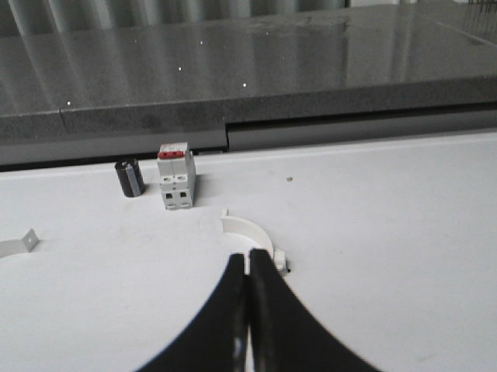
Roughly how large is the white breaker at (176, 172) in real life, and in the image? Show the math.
Actual size ≈ 8.1 cm
Edge pixels: (173, 143), (181, 207)
Size in pixels = sqrt((181 - 173)^2 + (207 - 143)^2) = 64 px
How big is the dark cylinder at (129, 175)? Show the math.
Actual size ≈ 5.2 cm
Edge pixels: (124, 159), (137, 196)
Size in pixels = sqrt((137 - 124)^2 + (196 - 159)^2) = 39 px
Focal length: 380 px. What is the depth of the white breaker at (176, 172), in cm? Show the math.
Depth = focal length * actual size / size in pixels = 380 * 8.1 / 64 = 48.1 cm
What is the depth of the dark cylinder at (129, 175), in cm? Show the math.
Depth = focal length * actual size / size in pixels = 380 * 5.2 / 39 = 50.7 cm
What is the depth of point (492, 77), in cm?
52.3
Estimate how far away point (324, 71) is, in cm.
58.9
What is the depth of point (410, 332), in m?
0.320
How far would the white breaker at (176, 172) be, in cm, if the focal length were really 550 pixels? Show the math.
Depth = focal length * actual size / size in pixels = 550 * 8.1 / 64 = 69.6 cm
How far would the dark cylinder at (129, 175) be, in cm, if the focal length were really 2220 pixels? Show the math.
Depth = focal length * actual size / size in pixels = 2220 * 5.2 / 39 = 296.0 cm
